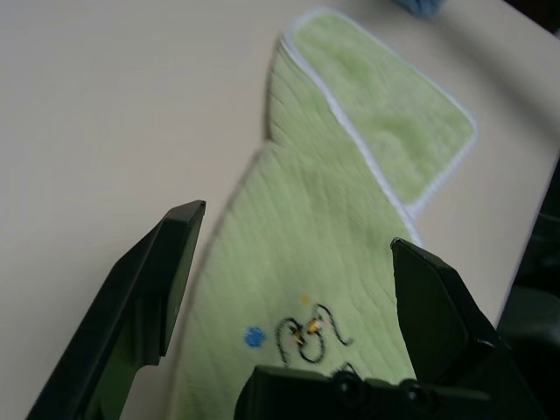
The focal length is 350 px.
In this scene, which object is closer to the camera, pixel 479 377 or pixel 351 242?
pixel 479 377

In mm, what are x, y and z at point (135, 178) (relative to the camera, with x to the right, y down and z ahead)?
(-87, -20, 207)

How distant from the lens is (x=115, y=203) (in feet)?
0.647

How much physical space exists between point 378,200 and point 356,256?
2.04 inches

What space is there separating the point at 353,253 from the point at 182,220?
15.3cm

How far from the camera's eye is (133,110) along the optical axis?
22.8 cm

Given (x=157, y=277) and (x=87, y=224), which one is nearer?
(x=157, y=277)

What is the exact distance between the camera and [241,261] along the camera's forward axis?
8.00 inches

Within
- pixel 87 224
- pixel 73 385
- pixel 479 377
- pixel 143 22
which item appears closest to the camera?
pixel 73 385

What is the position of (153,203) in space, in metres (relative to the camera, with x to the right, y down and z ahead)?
(-0.074, -0.005, 0.204)

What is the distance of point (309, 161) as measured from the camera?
25.2 cm

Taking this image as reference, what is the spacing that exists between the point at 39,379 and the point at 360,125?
267 millimetres

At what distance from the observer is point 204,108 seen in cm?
24.8

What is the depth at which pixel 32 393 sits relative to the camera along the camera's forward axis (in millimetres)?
153

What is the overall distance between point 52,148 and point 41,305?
91mm

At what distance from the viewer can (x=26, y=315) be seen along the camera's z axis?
163 mm

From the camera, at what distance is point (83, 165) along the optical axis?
20.2cm
